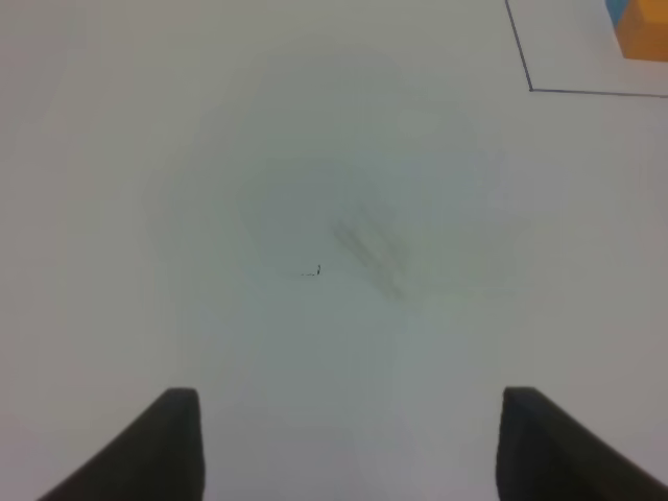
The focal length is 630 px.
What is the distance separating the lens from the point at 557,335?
0.386 meters

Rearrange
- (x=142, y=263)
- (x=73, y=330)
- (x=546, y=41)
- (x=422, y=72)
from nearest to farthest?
(x=73, y=330) → (x=142, y=263) → (x=422, y=72) → (x=546, y=41)

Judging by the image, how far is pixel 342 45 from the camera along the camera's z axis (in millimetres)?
507

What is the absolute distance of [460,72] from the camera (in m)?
0.506

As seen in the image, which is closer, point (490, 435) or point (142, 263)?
point (490, 435)

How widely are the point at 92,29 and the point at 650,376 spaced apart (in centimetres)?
45.5

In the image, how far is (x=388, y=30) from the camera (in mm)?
523

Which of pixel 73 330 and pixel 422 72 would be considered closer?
pixel 73 330

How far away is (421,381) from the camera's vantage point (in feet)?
1.182

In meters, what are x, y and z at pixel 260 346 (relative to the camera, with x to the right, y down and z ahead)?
(-0.045, 0.052, 0.360)

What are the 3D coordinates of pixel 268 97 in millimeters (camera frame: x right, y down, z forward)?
(-52, -115, 467)

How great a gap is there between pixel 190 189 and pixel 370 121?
141mm

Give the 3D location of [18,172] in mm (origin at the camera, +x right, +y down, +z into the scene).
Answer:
(-204, -52, 405)

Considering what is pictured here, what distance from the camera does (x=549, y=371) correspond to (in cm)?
37.3

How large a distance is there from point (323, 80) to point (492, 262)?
0.191 metres

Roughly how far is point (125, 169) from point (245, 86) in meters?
0.112

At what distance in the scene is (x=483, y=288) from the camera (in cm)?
39.9

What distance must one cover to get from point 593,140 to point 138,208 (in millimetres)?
334

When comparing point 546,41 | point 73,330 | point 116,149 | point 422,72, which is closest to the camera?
point 73,330

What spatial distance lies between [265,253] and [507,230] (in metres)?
0.163

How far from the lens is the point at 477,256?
0.411m

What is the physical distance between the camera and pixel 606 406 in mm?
365
